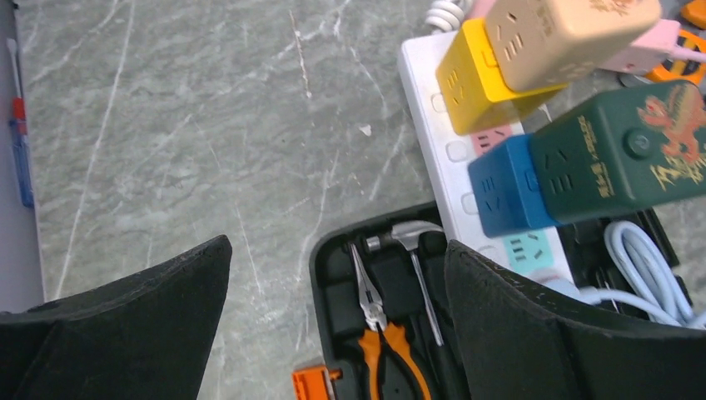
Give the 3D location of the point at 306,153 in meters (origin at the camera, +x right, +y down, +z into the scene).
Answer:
(-0.044, -0.047, 0.349)

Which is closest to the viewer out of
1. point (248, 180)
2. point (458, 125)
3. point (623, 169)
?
point (623, 169)

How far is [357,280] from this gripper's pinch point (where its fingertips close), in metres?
0.164

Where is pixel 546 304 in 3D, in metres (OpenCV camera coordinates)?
(0.044, 0.023, 0.081)

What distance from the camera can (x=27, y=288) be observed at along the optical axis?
33.2cm

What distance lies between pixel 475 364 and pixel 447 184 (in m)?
0.181

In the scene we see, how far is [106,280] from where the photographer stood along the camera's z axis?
32.8 centimetres

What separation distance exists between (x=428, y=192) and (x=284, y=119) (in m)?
0.158

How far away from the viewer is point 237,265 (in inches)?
12.98

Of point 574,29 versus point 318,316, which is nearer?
point 574,29

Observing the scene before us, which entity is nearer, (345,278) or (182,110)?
(345,278)

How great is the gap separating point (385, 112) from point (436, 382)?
0.247 m

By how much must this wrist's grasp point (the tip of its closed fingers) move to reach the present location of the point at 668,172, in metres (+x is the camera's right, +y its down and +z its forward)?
(0.145, -0.030, 0.007)

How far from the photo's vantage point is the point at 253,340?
0.318 meters

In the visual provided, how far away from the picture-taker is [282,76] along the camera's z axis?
0.364m

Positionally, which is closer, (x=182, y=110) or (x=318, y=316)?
(x=318, y=316)

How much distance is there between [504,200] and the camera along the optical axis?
23.0cm

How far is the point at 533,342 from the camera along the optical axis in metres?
0.075

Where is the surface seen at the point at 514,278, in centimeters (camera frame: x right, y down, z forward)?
(4.6, 2.1, 10.0)

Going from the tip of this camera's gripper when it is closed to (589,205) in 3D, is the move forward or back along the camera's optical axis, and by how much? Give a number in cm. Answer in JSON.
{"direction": "forward", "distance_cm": 2.5}

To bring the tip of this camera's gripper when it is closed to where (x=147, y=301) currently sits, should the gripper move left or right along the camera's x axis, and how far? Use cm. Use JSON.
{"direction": "left", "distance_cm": 4.3}

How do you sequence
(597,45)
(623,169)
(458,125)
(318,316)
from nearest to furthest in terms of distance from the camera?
(623,169) < (597,45) < (458,125) < (318,316)

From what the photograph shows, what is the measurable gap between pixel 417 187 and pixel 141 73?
11.93 inches

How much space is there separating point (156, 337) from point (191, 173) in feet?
0.927

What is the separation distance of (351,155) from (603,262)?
237 millimetres

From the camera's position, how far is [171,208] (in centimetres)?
33.9

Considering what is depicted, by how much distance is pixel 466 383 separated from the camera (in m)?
0.290
